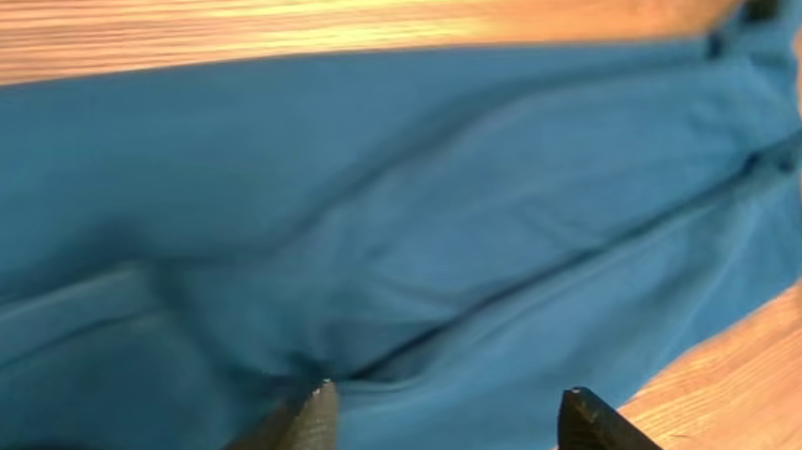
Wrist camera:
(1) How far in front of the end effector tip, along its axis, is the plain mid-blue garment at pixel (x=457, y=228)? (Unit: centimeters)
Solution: Roughly 19.2 cm ahead of the tips.
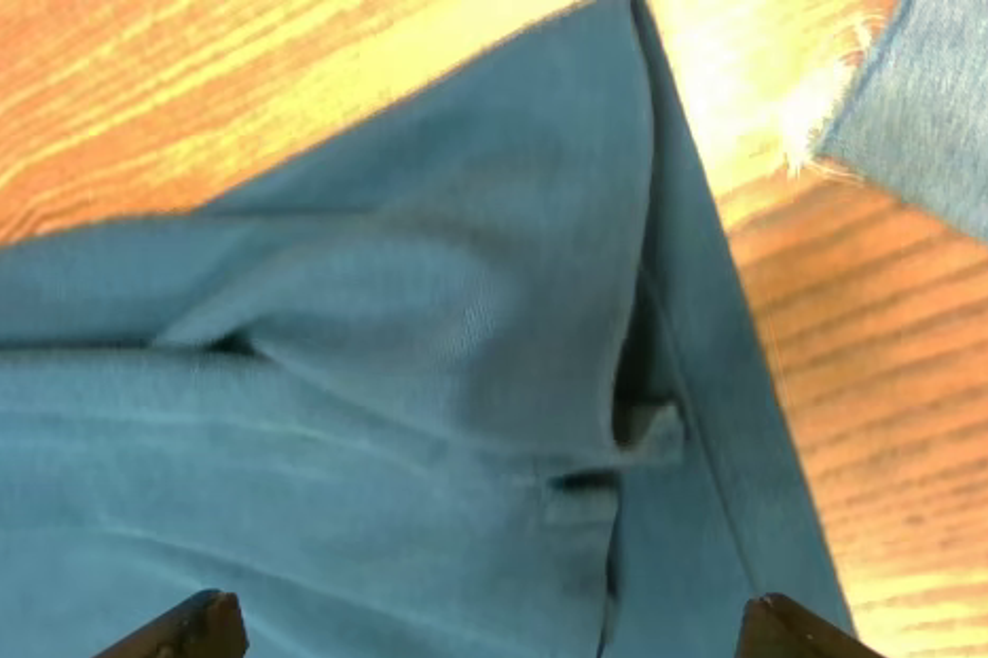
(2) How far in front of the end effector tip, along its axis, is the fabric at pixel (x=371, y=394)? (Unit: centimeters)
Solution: Roughly 11.6 cm ahead of the tips.
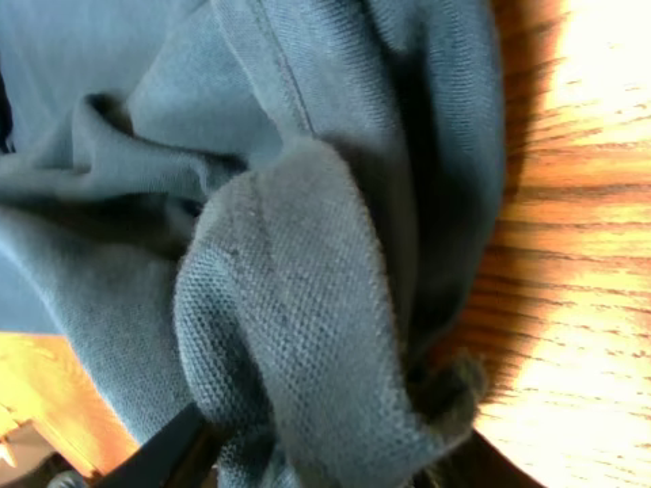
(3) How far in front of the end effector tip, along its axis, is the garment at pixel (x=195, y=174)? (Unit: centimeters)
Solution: Roughly 8.8 cm ahead of the tips.
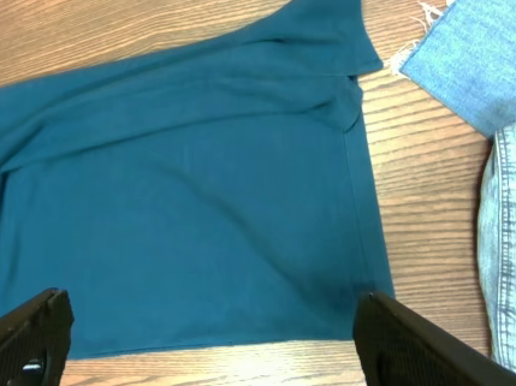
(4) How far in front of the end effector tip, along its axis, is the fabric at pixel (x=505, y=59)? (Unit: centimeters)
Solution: Roughly 28.7 cm ahead of the tips.
